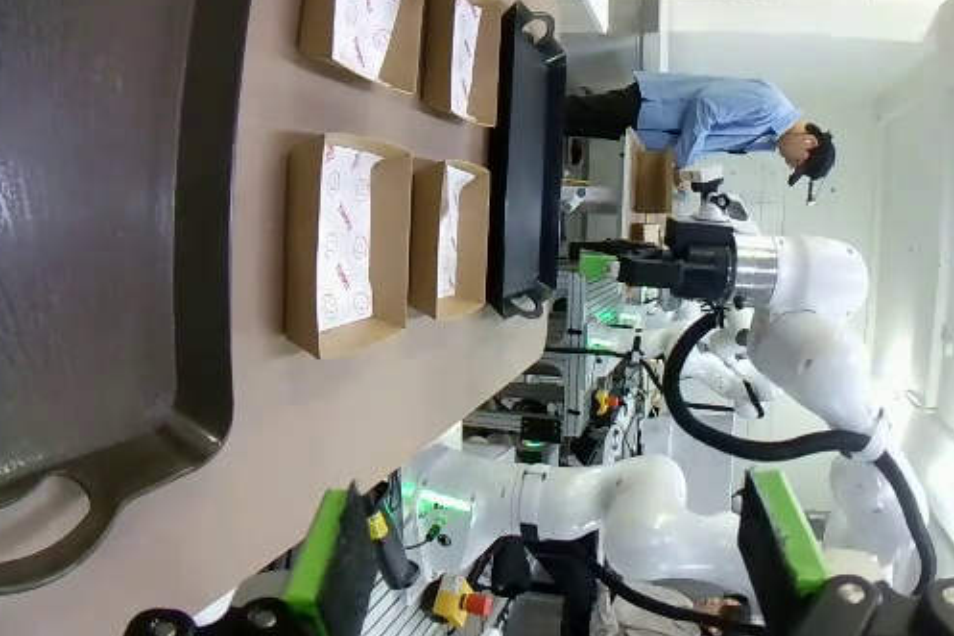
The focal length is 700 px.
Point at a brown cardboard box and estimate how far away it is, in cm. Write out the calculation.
Position in the image: (390, 173)
Endpoints: (343, 351), (351, 136)
Span in the image = √((351 − 343)² + (351 − 136)²) = 215 px
Physical span ≈ 15.7 cm
Distance from the camera = focal length × physical span ÷ span in the image = 700 × 15.7 ÷ 215 = 51.1 cm
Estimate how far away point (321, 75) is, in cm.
45.8
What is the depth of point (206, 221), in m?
0.322
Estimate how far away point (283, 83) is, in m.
0.414
